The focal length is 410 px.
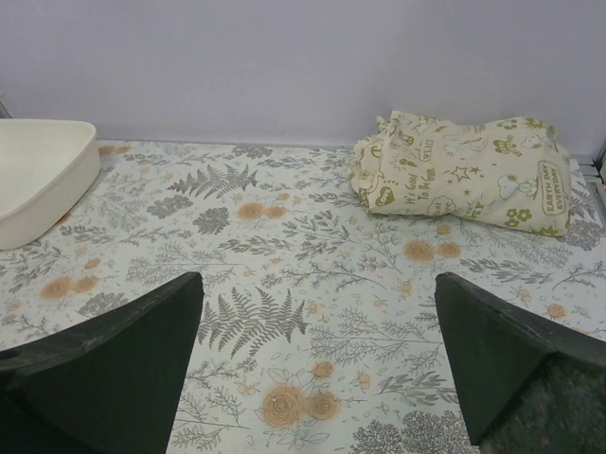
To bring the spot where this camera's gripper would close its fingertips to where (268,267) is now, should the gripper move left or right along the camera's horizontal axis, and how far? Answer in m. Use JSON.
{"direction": "left", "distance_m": 0.051}

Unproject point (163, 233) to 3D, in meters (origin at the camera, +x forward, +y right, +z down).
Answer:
(0.632, -0.211, 0.010)

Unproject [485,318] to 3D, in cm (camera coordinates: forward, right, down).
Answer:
(10.3, 4.7, 2.3)

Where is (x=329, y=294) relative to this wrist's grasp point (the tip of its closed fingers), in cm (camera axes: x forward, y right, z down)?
(36.3, 2.8, 6.5)

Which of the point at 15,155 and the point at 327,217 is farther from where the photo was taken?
the point at 15,155

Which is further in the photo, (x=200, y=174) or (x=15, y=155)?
(x=15, y=155)

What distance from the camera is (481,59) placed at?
61.3cm

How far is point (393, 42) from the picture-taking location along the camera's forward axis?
2.047ft

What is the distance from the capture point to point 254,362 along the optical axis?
0.456 meters

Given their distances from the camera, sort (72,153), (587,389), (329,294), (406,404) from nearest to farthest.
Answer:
1. (587,389)
2. (406,404)
3. (329,294)
4. (72,153)

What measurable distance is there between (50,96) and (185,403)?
726 millimetres

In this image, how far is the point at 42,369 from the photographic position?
0.218 ft

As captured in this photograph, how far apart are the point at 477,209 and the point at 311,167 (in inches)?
11.50

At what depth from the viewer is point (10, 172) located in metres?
0.798

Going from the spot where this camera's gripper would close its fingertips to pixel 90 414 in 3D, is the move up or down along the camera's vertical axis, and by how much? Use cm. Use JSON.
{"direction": "down", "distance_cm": 1.7}

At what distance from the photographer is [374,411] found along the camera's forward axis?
1.316 ft

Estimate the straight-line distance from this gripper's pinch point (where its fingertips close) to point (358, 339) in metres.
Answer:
0.335

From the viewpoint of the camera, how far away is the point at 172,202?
2.245ft

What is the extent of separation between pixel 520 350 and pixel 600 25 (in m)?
0.665

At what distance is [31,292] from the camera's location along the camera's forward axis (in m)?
0.573

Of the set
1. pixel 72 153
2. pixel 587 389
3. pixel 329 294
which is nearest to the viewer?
pixel 587 389

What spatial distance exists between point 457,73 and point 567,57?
15.4 cm

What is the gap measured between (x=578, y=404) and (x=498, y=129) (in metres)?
0.623

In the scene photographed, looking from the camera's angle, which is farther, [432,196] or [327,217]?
[327,217]

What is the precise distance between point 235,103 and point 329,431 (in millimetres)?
584

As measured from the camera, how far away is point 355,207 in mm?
623

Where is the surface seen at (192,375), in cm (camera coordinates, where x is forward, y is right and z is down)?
(45.3, -12.1, 16.4)
